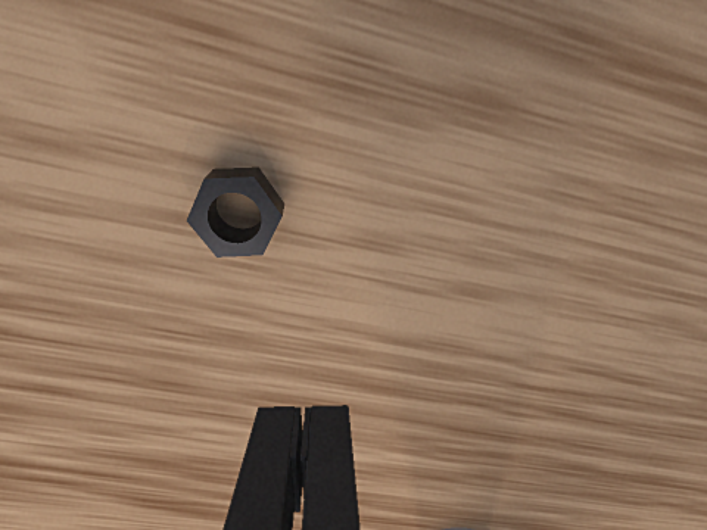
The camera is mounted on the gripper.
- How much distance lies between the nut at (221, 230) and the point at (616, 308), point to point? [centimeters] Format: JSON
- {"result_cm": 23.5}
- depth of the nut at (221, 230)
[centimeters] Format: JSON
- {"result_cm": 21.3}
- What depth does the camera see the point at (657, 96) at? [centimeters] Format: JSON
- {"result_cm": 21.6}
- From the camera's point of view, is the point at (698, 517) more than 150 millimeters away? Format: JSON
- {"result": true}
